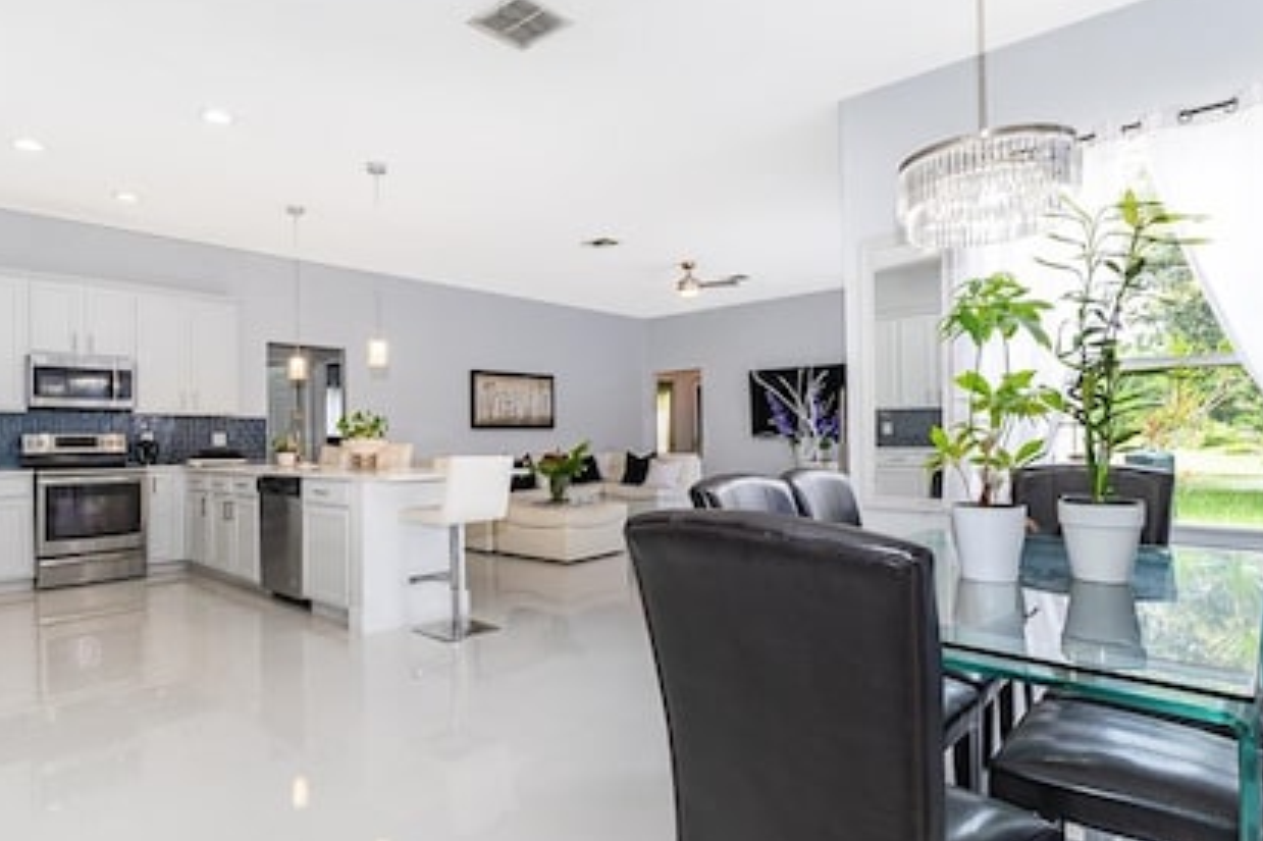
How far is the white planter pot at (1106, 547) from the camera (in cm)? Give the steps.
Endpoints: (1102, 499), (1102, 585)
Actual size ≈ 20.4 cm
Apparent size = 585 − 499 = 86 px
Focal length ≈ 830 px
Distance = focal length × actual size / apparent size = 830 × 20.4 / 86 = 196.9 cm
